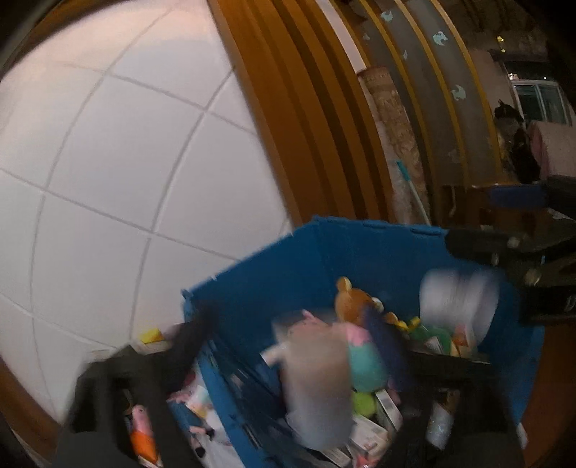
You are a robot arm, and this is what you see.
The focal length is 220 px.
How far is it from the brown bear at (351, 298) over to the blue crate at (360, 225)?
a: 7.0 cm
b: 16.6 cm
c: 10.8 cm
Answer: b: 16.6 cm
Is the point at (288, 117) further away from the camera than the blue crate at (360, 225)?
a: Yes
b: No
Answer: a: Yes
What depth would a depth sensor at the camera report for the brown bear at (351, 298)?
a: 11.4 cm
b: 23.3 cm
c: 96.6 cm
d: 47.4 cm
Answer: d: 47.4 cm
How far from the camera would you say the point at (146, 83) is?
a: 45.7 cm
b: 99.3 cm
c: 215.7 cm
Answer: a: 45.7 cm
